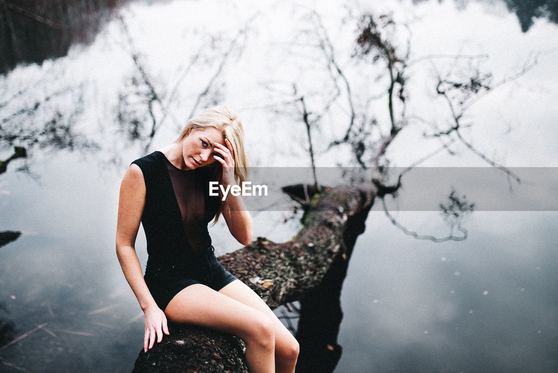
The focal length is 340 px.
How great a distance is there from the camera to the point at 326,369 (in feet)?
8.40

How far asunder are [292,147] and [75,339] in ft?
10.9

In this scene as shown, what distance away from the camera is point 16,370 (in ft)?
8.11

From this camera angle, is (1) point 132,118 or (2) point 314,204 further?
(1) point 132,118

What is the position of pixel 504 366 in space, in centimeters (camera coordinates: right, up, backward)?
(167, -134, -251)

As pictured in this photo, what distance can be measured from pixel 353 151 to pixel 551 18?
312 cm

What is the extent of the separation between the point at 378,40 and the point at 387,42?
0.16m

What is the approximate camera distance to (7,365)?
8.24 feet

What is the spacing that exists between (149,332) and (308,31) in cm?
458

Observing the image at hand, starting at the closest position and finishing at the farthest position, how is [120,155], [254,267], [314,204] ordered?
[254,267] < [314,204] < [120,155]

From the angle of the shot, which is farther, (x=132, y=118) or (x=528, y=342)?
(x=132, y=118)

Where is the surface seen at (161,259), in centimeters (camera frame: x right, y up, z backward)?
(-54, -34, -159)

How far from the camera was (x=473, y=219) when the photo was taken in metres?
4.40

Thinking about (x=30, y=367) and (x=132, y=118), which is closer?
(x=30, y=367)

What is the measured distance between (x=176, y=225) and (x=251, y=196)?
9.36 ft

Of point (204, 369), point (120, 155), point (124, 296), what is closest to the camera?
point (204, 369)

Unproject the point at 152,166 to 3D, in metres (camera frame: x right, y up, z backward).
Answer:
(-0.56, 0.09, -1.53)

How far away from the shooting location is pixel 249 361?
1.43 metres

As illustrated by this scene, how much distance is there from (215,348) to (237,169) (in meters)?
0.80

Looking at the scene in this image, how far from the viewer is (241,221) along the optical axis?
1.72m

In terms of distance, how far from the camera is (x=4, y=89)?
4782 millimetres

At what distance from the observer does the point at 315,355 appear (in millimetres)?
2670

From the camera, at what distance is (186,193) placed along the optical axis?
64.4 inches
